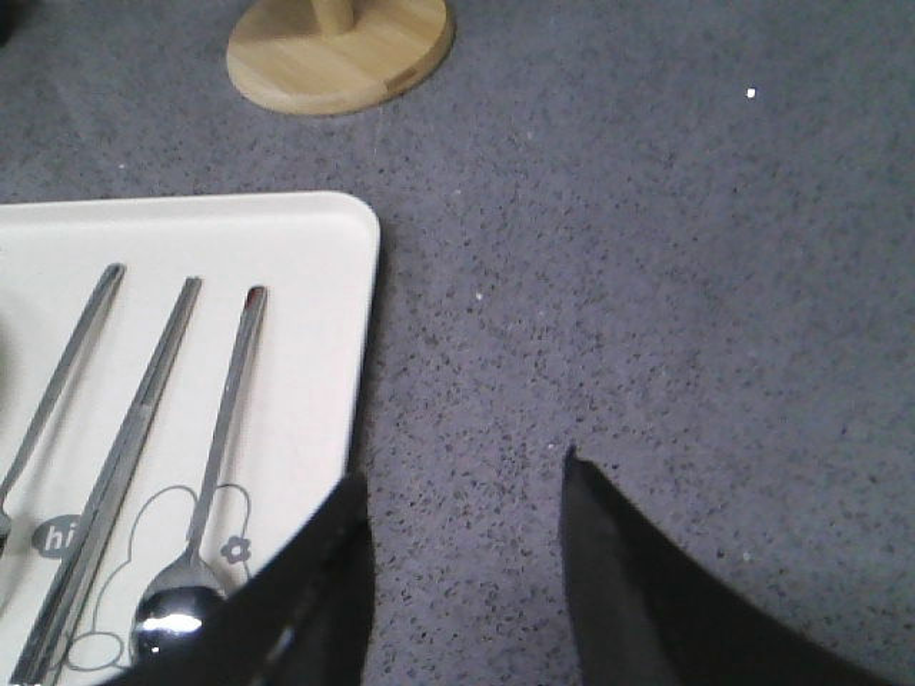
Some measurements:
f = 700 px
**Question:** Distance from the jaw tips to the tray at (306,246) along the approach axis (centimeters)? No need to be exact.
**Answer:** 26 centimeters

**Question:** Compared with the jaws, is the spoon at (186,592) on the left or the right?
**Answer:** Left

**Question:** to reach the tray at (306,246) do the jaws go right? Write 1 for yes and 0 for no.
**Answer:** 0

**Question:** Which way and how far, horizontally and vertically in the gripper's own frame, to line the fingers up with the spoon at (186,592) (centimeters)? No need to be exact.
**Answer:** 10 centimeters left, then 11 centimeters down

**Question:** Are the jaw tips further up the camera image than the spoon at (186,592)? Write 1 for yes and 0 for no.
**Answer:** 1

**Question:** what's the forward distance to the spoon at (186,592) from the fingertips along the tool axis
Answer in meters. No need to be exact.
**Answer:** 0.11 meters

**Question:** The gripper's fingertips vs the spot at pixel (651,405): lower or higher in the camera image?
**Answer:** Lower

